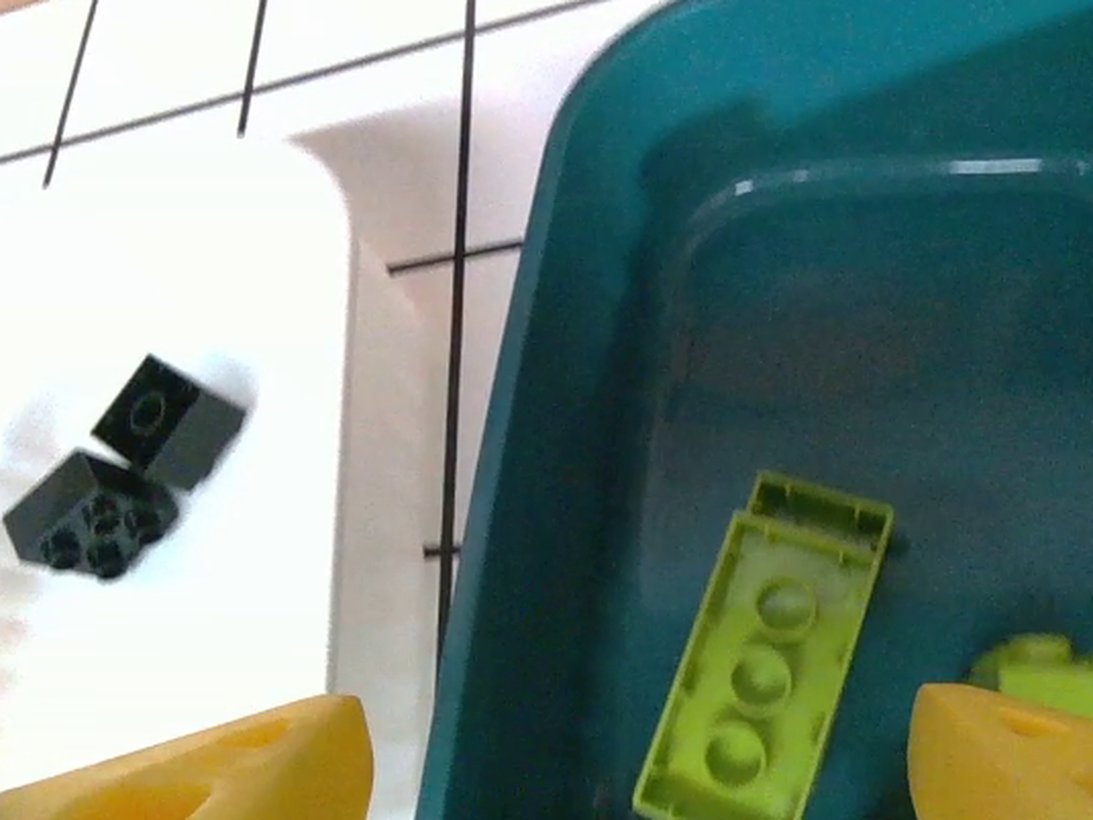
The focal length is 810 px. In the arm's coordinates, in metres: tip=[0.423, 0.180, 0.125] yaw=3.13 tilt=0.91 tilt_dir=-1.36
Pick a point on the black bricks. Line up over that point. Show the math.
Black bricks: at (121, 478)
Going straight down, the gripper lands at: (739, 755)
Gap right in the image ≈ -0.184 m
Gap up in the image ≈ 0.083 m
Image right, in the arm's axes = (cos(yaw), sin(yaw)) = (cos(3.13), sin(3.13)) = (-1.000, 0.012)
Image up, in the arm's axes = (-sin(yaw), cos(yaw)) = (-0.012, -1.000)
Move = gap right · image right + gap up · image up = -0.184 · (-1.000, 0.012) + 0.083 · (-0.012, -1.000) = (0.183, -0.085) m
Goal = tip + move = (0.423, 0.180) + (0.183, -0.085) = (0.606, 0.095) m
Length of the move = √(0.183² + (-0.085)²) = 0.202 m
Lined up before moving (within 0.02 m)? 0.202 ≥ 0.02, so no
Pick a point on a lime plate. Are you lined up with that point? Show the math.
Lime plate: at (767, 670)
Going straight down, the gripper lands at: (739, 755)
Gap right in the image ≈ 0.008 m
Gap up in the image ≈ 0.016 m
Image right, in the arm's axes = (cos(yaw), sin(yaw)) = (cos(3.13), sin(3.13)) = (-1.000, 0.012)
Image up, in the arm's axes = (-sin(yaw), cos(yaw)) = (-0.012, -1.000)
Move = gap right · image right + gap up · image up = 0.008 · (-1.000, 0.012) + 0.016 · (-0.012, -1.000) = (-0.008, -0.016) m
Goal = tip + move = (0.423, 0.180) + (-0.008, -0.016) = (0.415, 0.164) m
Length of the move = √((-0.008)² + (-0.016)²) = 0.018 m
Lined up (within 0.02 m)? 0.018 < 0.02, so yes
